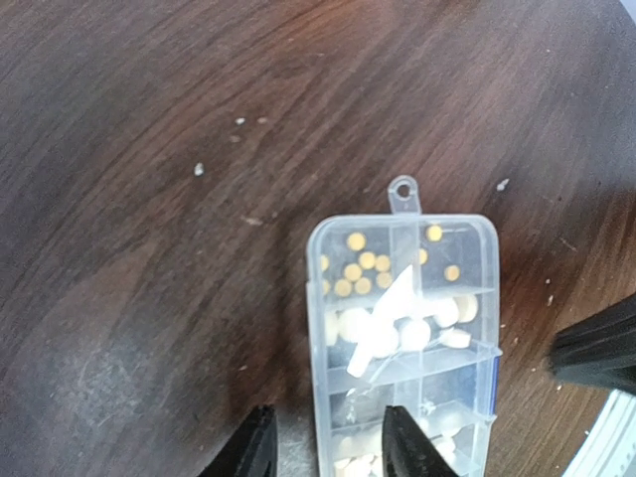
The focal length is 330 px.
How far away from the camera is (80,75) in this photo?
0.296 feet

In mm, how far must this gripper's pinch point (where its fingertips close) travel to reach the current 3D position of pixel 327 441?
23

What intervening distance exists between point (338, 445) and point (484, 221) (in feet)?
0.330

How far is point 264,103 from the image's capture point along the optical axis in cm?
10.8

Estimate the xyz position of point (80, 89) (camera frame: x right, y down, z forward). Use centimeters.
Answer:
(-9.0, -5.8, 9.0)

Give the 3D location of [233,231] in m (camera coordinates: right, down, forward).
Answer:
(-0.030, -0.006, 0.105)

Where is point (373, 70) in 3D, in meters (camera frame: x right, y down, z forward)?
(0.018, -0.070, 0.119)

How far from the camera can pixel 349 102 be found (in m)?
0.116

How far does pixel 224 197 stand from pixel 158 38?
69 millimetres

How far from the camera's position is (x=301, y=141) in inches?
4.38

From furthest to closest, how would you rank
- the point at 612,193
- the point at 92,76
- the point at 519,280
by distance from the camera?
the point at 612,193 → the point at 519,280 → the point at 92,76

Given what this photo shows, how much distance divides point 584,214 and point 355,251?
14.5 centimetres

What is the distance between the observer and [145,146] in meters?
0.098

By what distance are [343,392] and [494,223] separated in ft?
0.305

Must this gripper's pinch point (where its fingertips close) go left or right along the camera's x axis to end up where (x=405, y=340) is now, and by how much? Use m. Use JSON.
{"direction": "right", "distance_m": 0.027}

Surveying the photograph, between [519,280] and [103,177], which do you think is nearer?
[103,177]

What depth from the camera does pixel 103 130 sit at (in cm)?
9.4

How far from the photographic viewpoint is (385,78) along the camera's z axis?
12.0cm

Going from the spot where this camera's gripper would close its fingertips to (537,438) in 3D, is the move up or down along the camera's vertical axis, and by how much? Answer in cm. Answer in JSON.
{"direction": "down", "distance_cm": 5.4}

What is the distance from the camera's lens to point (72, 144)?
9.0 centimetres

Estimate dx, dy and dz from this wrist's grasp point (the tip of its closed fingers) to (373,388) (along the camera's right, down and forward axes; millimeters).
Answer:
(15, -4, 18)

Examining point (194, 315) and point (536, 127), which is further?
point (536, 127)

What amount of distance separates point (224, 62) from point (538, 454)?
250 millimetres

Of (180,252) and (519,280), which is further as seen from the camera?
(519,280)

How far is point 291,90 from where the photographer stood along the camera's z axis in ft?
0.363

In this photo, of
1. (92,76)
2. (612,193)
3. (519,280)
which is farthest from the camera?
(612,193)

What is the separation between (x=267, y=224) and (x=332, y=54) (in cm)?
7.1
